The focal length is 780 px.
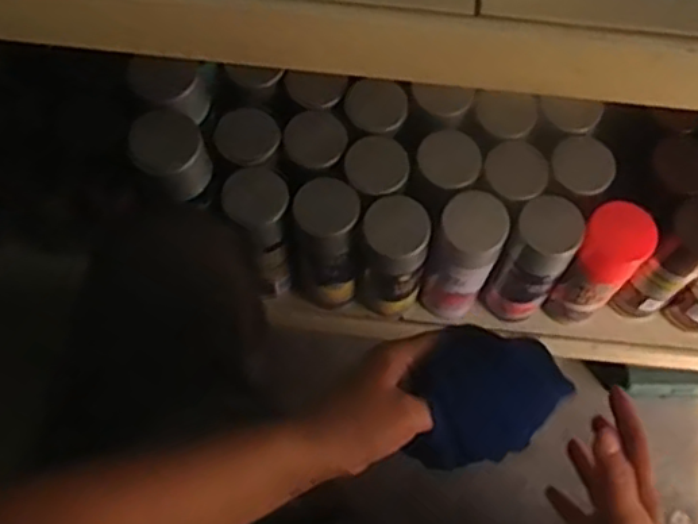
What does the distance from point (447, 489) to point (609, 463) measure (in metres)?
0.536

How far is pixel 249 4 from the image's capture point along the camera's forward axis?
411mm

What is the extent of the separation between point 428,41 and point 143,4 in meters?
0.148

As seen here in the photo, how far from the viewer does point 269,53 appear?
426 mm

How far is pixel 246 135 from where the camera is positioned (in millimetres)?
749

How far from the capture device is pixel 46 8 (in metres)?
0.411

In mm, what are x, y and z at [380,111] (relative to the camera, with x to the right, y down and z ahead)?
(31, -150, 779)

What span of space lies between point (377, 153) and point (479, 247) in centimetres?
13.3

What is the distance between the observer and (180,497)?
1.441ft

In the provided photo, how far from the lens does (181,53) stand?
426 mm

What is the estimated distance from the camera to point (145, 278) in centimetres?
67.8

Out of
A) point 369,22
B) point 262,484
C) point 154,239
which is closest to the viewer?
point 369,22

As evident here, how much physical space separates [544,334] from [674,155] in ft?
0.815

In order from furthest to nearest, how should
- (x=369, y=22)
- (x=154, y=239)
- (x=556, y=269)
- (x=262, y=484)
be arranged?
1. (x=556, y=269)
2. (x=154, y=239)
3. (x=262, y=484)
4. (x=369, y=22)

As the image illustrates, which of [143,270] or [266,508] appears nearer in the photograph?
[266,508]

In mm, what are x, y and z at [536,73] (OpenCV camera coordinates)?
(98, -99, 409)

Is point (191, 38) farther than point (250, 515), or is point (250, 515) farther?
point (250, 515)

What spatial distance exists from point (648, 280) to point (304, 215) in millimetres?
376

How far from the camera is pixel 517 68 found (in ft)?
1.340

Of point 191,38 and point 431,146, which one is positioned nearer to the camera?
point 191,38

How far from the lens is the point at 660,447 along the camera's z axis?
3.220 ft

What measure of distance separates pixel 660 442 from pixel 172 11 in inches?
32.77

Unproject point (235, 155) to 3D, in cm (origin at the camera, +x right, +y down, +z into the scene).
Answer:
(-10.7, -10.0, 74.3)
